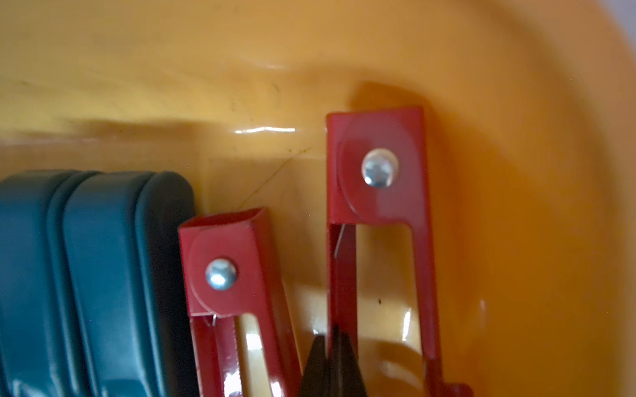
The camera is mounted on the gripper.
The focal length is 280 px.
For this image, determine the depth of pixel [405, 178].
About 77 mm.
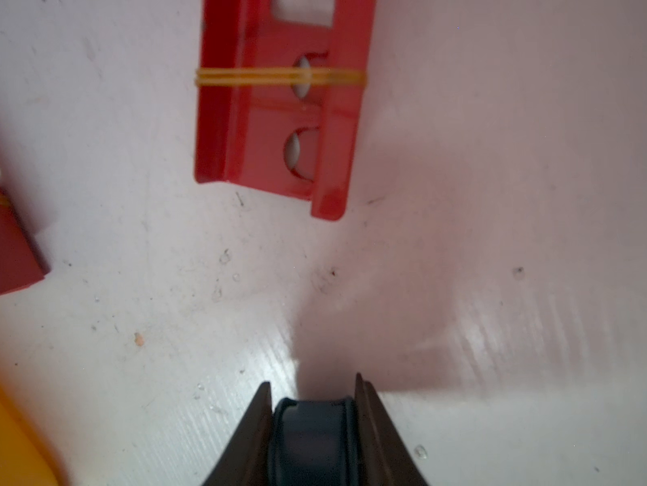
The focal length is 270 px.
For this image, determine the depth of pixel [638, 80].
About 63 mm.
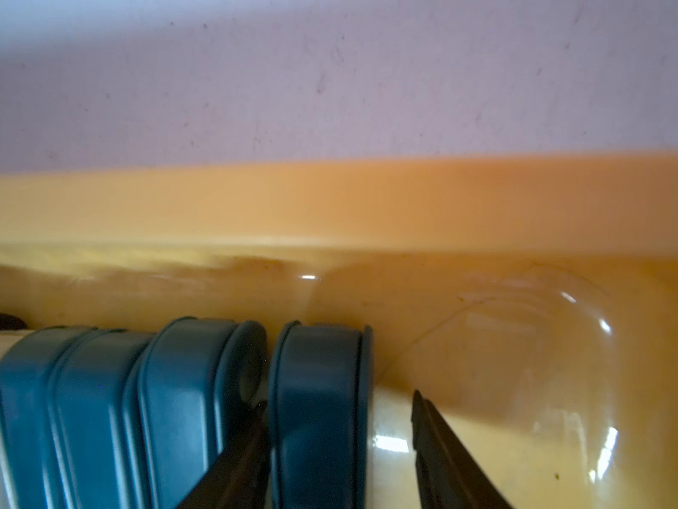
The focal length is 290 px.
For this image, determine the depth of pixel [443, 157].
About 86 mm.
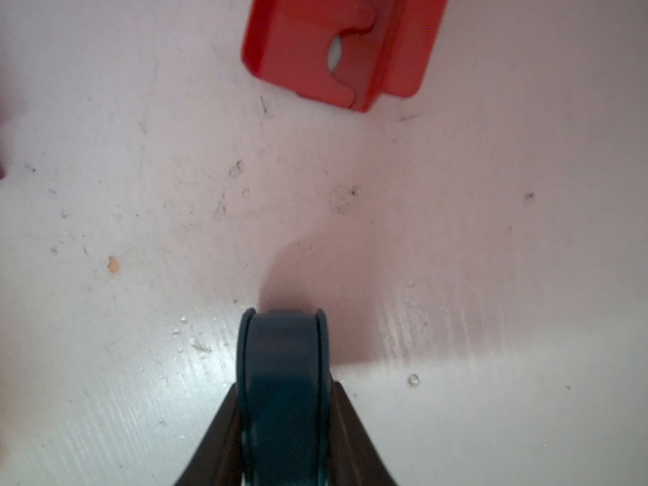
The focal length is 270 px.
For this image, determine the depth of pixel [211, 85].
About 85 mm.
